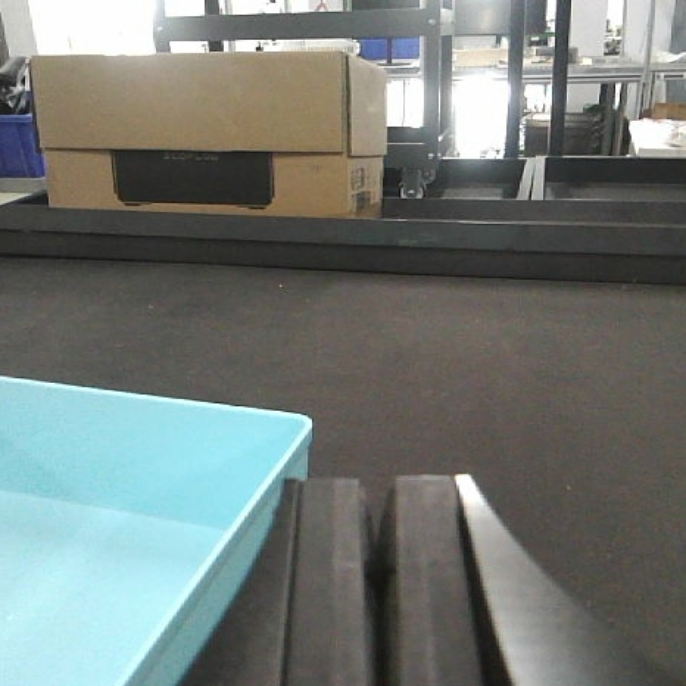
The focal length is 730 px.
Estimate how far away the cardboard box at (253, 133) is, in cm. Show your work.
Physical size ≈ 52.3 cm
Edge pixels: (40, 133), (384, 133)
Size in pixels = 384 − 40 = 344 px
Depth = focal length × physical size ÷ size in pixels = 730 × 52.3 ÷ 344 = 111.0 cm
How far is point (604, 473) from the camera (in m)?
0.578
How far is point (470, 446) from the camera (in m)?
0.615
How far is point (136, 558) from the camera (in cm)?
50.1
